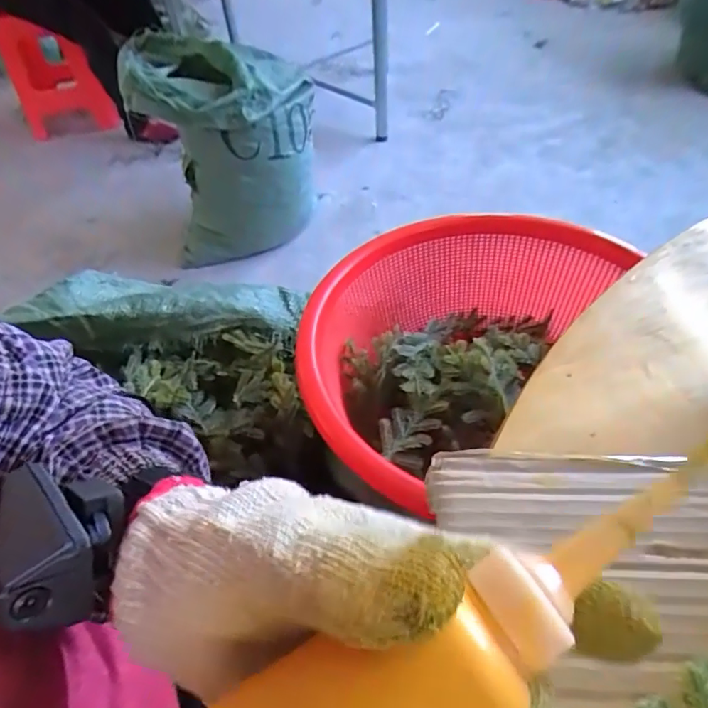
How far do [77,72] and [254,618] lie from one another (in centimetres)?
259.1

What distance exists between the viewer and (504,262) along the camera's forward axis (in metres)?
0.69

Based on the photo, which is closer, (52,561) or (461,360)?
(52,561)

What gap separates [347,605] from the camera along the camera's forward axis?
12.8 cm

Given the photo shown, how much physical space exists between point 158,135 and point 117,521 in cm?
210.7

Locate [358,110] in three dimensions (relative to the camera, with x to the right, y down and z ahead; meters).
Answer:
(0.016, -0.855, 1.832)

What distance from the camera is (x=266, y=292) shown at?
2.486ft

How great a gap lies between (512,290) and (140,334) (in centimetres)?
50.2

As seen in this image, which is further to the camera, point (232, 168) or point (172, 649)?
point (232, 168)

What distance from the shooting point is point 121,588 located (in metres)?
0.19

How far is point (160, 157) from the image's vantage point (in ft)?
6.32

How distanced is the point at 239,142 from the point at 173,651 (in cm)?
127.9

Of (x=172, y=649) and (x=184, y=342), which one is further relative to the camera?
(x=184, y=342)

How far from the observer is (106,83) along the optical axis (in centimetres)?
193.5

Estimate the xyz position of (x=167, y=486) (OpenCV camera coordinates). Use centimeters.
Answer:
(-7.5, 5.4, 21.1)

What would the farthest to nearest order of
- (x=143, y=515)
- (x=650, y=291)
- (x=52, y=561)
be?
(x=650, y=291) → (x=143, y=515) → (x=52, y=561)

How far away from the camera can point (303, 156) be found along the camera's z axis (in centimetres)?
139.3

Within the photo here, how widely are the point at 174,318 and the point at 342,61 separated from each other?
194.0 cm

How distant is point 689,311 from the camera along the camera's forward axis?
0.35 metres

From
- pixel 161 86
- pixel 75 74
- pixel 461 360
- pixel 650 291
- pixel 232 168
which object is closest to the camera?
pixel 650 291

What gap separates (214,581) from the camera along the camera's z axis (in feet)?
0.51

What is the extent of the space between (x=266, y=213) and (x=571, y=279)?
3.255ft

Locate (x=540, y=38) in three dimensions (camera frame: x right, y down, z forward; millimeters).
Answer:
(706, -1196, 1974)
